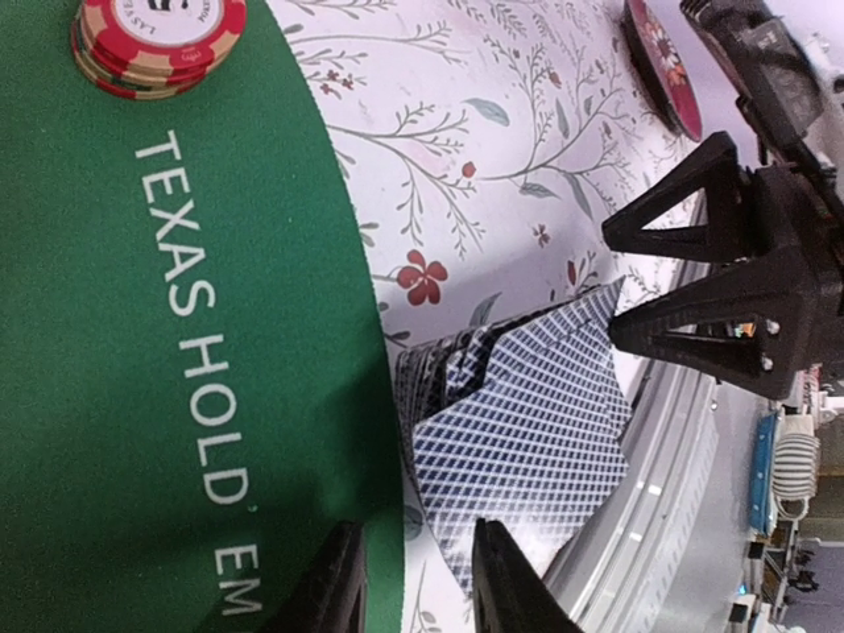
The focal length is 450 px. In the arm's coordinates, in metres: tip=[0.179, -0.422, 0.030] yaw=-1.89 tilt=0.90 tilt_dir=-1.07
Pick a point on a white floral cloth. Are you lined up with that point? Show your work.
White floral cloth: pixel (435, 79)
Where the gripper would land if lowered straight down: (366, 516)
Error right in the image ≈ 0.026 m
Error up in the image ≈ 0.144 m
Image right, in the arm's axes = (cos(yaw), sin(yaw)) = (cos(-1.89), sin(-1.89)) = (-0.314, -0.949)
Image up, in the arm's axes = (-sin(yaw), cos(yaw)) = (0.949, -0.314)
Move = error right × image right + error up × image up = 0.026 × (-0.314, -0.949) + 0.144 × (0.949, -0.314) = (0.128, -0.070) m
New position = tip + move = (0.179, -0.422) + (0.128, -0.070) = (0.307, -0.492) m
Distance to move = √(0.128² + (-0.070)²) = 0.146 m
Lined up (within 0.02 m)? 0.146 ≥ 0.02, so no
